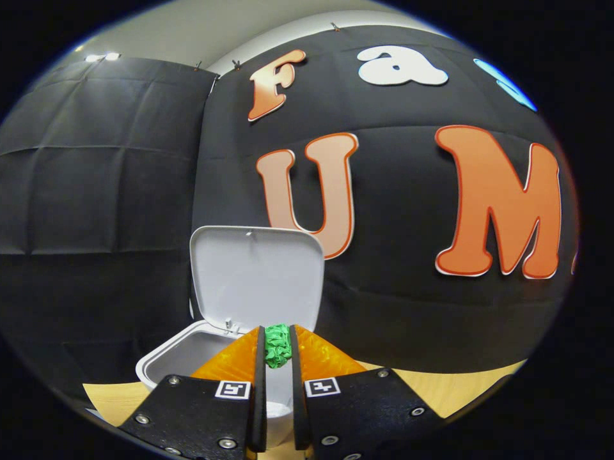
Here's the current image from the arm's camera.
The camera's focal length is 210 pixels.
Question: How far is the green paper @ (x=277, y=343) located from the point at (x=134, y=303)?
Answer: 905 mm

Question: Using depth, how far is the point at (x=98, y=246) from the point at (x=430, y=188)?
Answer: 1065 mm

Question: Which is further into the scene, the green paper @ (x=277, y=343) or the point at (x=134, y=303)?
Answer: the point at (x=134, y=303)

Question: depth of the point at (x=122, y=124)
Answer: 462 mm

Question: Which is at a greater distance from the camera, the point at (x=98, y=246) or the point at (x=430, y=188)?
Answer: the point at (x=98, y=246)

